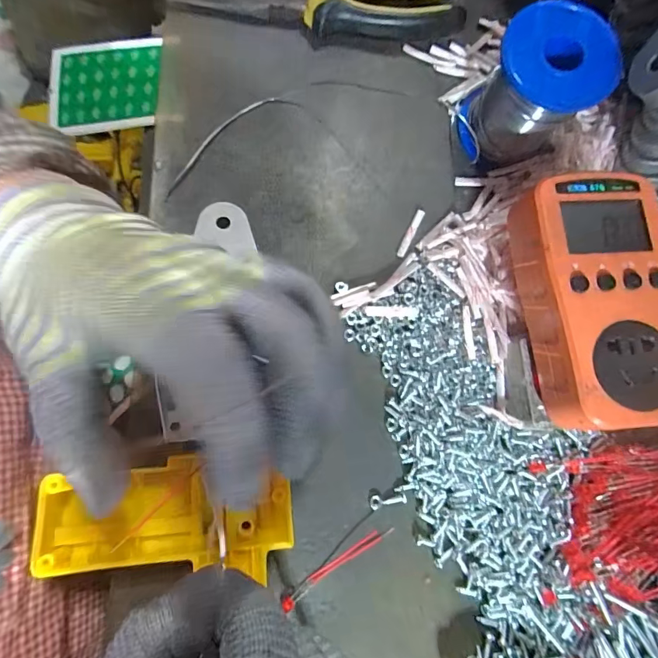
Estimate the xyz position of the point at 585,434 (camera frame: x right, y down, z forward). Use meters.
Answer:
(0.144, 0.060, 0.238)

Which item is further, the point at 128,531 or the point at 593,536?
the point at 593,536

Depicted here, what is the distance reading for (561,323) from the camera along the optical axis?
0.197m

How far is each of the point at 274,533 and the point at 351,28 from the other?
0.301 metres

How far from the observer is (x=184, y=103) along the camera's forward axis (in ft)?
0.840

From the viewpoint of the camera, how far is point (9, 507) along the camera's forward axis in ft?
0.577

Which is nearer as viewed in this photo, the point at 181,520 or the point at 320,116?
the point at 181,520

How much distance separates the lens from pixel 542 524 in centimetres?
23.4

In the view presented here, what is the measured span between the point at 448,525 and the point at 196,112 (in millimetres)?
285

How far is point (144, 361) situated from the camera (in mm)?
125

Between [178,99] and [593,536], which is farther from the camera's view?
[178,99]

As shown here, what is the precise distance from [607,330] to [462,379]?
0.076 m

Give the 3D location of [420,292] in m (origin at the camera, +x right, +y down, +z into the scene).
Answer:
(0.054, -0.021, 0.249)

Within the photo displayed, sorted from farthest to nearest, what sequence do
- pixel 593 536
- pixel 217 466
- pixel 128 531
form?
1. pixel 593 536
2. pixel 128 531
3. pixel 217 466

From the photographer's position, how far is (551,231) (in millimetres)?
200

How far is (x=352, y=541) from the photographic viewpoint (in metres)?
0.227

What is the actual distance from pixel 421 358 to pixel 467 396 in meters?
0.034

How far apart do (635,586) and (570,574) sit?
1.26 inches

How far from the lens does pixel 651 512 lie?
22.1cm

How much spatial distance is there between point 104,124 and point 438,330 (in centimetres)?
25.1

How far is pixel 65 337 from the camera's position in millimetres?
133

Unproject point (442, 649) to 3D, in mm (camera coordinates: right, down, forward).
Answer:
(61, 173, 225)

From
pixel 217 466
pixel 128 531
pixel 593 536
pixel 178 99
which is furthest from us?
pixel 178 99
